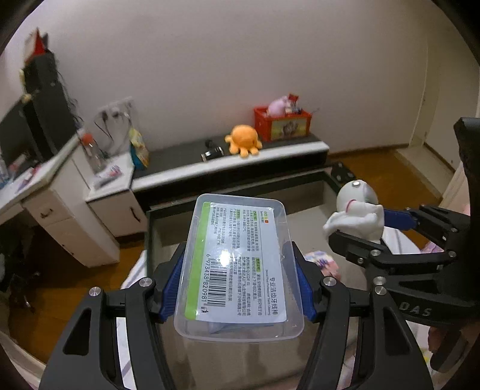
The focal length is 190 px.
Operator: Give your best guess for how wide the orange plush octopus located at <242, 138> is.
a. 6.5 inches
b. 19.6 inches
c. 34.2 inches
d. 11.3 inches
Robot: a
